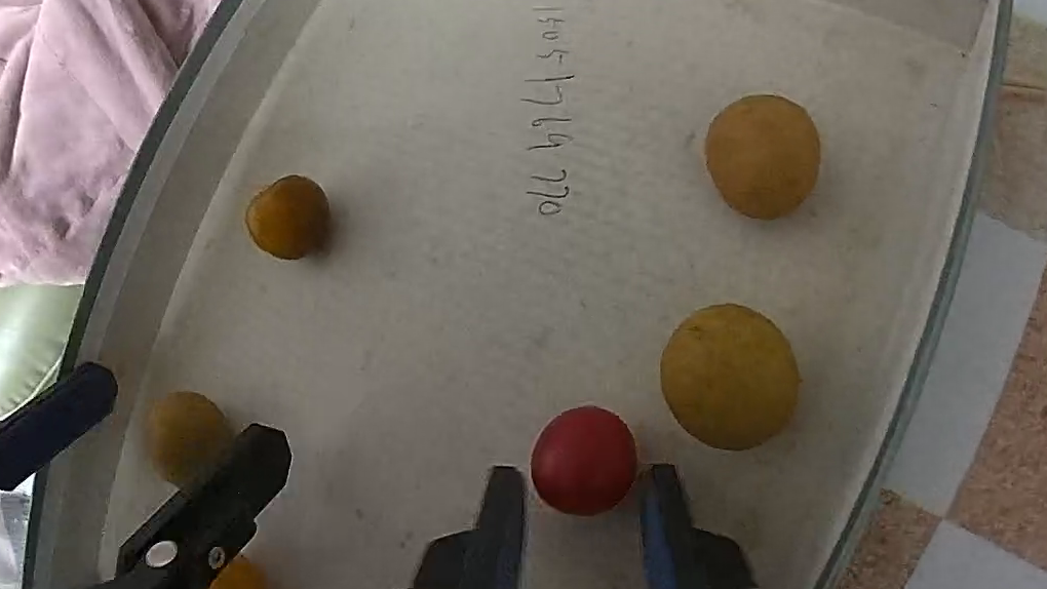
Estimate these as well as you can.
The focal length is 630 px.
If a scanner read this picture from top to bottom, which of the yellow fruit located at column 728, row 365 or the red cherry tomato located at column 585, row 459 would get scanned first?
the yellow fruit

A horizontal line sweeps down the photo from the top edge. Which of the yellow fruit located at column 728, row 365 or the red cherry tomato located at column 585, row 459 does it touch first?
the yellow fruit

